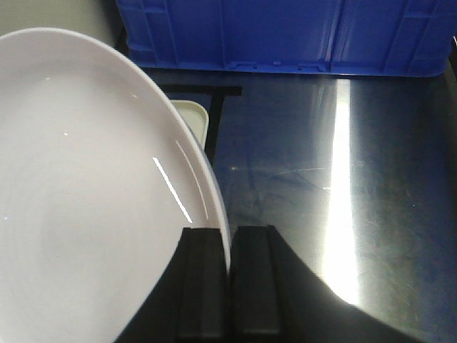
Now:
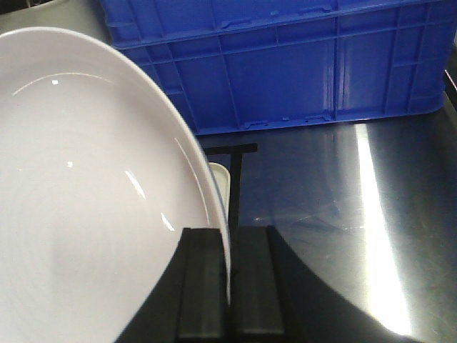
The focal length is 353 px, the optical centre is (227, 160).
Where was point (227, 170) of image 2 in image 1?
[206, 112]
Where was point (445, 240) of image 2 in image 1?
[426, 210]
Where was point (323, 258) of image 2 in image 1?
[298, 216]
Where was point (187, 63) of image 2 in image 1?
out of view
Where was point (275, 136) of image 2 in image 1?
[263, 81]
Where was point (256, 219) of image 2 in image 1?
[232, 169]
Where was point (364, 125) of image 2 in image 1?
[359, 81]
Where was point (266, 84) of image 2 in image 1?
[262, 19]
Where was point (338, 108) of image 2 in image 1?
[335, 58]
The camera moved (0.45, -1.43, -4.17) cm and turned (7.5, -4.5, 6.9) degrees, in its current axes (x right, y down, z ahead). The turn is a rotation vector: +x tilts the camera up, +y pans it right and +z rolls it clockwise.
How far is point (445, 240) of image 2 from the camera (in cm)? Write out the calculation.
In image 1: (426, 210)
Lens distortion: small
Without the rotation = (426, 210) rotated by (-7.5, 4.5, -6.9) degrees = (478, 234)
Shift in x = 478 - 445 = 33 px
Pixels from centre = 478 - 227 = 251 px
Depth = (focal length · move right - pixels from centre · move ahead) / shift = (353 · 0.45 - 251 · (-4.17)) / 33 = (158.85 - (-1046.67)) / 33 = 1205.52 / 33 = 36.5 cm
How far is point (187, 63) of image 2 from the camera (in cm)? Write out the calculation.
In image 1: out of view, so can't triangulate
Depth by eye ≈ 45.8 cm
